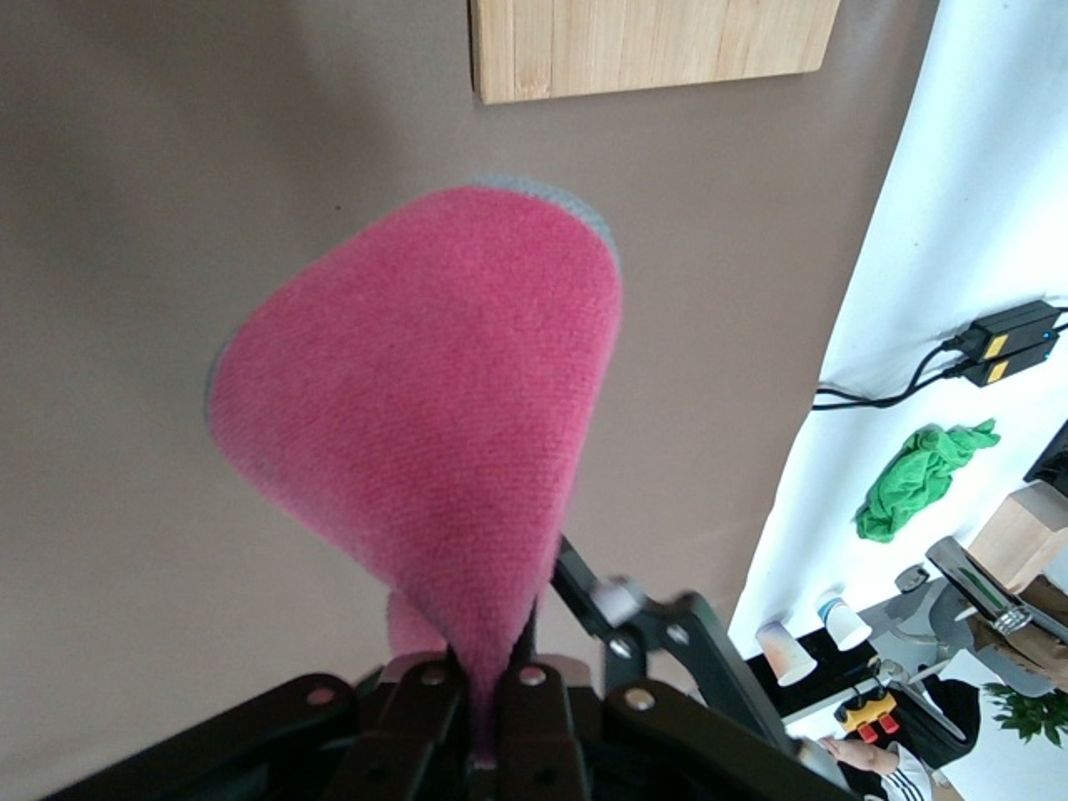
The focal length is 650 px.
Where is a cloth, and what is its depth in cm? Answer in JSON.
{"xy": [443, 444], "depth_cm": 13.2}
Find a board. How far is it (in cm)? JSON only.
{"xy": [651, 42], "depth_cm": 38.0}
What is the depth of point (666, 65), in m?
0.393
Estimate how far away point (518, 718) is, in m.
0.107
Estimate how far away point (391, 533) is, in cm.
13.2
